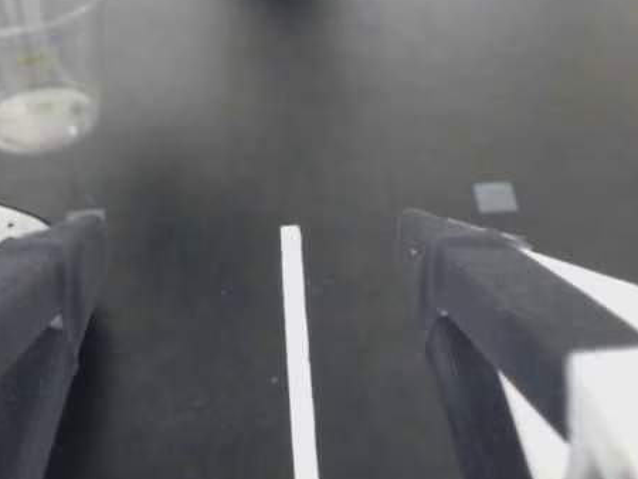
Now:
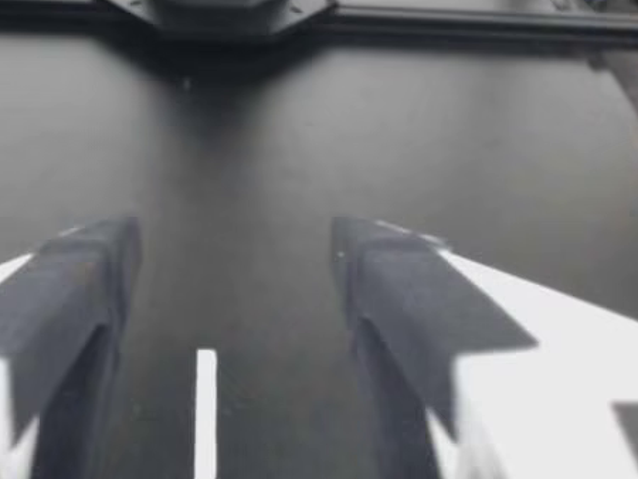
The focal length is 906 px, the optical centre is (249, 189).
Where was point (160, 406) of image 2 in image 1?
[247, 287]
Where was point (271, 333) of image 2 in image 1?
[357, 202]
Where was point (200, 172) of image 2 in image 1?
[269, 37]
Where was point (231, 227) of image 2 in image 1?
[307, 93]
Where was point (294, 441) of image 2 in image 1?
[388, 313]
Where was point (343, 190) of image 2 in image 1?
[425, 41]
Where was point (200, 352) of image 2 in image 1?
[283, 228]
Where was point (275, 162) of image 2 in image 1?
[349, 18]
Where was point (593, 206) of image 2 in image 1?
out of view
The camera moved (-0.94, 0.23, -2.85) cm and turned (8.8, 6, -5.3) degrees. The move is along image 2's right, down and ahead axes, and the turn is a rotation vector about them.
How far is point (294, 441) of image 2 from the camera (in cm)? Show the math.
In image 1: (388, 313)
Lens distortion: small
Corrected for the turn = (388, 313) rotated by (-8.8, -6, 5.3) degrees = (276, 465)
Shift in y = 465 - 441 = 24 px
Pixels from centre = 465 - 189 = 276 px
Depth = (focal length × move down - pixels from centre × move ahead) / shift = (906 × 0.23 - 276 × (-2.85)) / 24 = (208.38 - (-786.6)) / 24 = 994.98 / 24 = 41.5 cm
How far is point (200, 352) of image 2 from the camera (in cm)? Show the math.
In image 1: (283, 228)
Lens distortion: small
Corrected for the turn = (283, 228) rotated by (-8.8, -6, 5.3) degrees = (177, 368)
Shift in x = 177 - 200 = -23 px
Pixels from centre = 177 - 249 = -72 px
Depth = (focal length × move right - pixels from centre × move ahead) / shift = (906 × (-0.94) - (-72) × (-2.85)) / (-23) = (-851.64 - 205.2) / (-23) = -1056.84 / (-23) = 45.9 cm
